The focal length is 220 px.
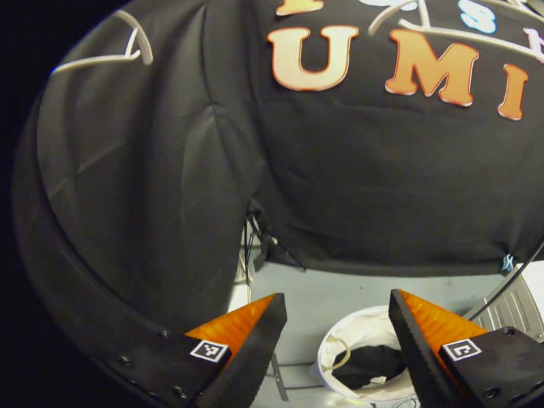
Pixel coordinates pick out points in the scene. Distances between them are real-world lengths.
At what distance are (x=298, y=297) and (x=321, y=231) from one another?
43.7 cm

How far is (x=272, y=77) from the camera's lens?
2.320 feet

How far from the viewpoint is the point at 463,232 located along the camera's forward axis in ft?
2.395

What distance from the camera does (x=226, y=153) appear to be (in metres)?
0.924

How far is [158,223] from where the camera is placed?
70.9 cm

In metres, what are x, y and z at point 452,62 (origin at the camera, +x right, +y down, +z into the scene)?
(0.561, -0.576, 0.394)

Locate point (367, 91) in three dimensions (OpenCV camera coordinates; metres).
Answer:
(0.305, -0.455, 0.618)

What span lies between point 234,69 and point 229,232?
80.9 centimetres

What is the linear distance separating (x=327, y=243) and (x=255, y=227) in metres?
0.396

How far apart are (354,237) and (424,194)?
0.439 meters

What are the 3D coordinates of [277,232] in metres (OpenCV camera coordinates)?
(0.026, 0.178, 1.185)

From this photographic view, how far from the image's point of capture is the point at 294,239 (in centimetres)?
118.5

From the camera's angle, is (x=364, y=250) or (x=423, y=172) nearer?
(x=423, y=172)

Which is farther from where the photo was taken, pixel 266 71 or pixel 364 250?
pixel 364 250

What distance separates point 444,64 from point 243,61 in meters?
0.762

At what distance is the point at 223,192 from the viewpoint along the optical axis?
96.2cm

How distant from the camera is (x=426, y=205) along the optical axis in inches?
30.46

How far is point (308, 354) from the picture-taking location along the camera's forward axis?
0.812 m

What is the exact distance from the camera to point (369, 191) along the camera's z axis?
33.64 inches

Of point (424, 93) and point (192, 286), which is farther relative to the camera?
point (192, 286)

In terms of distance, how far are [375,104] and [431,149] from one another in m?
0.293
